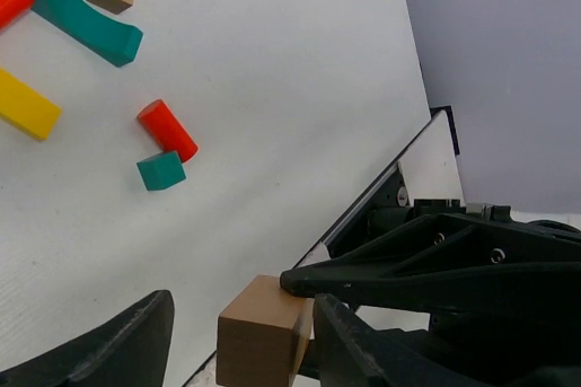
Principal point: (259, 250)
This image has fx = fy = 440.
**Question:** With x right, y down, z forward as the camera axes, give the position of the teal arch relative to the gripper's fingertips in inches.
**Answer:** -4.6, -6.9, 6.2

